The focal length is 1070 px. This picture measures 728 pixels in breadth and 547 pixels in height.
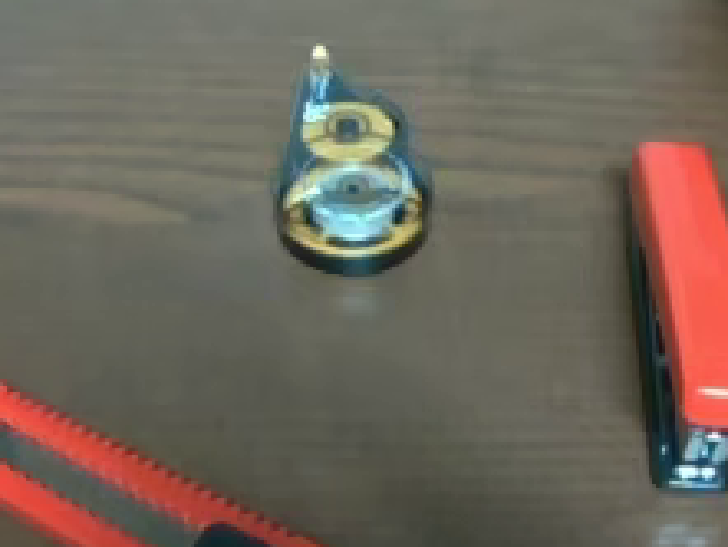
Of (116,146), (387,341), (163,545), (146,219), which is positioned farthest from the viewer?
(116,146)

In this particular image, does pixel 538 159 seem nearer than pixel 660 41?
Yes

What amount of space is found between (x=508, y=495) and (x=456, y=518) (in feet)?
0.047

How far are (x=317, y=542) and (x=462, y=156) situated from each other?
13.9cm

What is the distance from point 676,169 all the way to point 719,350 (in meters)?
0.069

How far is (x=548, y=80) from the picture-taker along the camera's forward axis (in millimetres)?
368

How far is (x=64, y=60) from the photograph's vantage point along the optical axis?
0.376m

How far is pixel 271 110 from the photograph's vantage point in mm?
358

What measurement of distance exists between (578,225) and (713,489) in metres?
0.093

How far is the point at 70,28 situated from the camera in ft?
1.271

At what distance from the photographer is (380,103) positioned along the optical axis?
342mm

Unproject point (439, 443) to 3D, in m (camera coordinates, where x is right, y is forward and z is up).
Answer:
(0.019, 0.273, -0.042)

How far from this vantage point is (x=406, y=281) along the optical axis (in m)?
0.308

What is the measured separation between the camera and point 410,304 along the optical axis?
0.992ft

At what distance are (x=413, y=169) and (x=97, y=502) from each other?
0.431ft

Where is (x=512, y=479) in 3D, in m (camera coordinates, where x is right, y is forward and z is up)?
(0.037, 0.266, -0.050)

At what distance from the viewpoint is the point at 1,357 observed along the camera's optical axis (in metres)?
0.291

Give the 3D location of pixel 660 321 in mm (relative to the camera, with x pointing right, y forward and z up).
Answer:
(73, 262, -12)

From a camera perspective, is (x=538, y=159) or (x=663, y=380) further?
(x=538, y=159)

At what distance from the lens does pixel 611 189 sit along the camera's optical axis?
1.092ft

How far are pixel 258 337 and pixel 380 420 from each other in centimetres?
4.2

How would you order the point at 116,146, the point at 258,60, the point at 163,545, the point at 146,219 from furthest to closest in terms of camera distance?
the point at 258,60 > the point at 116,146 > the point at 146,219 > the point at 163,545
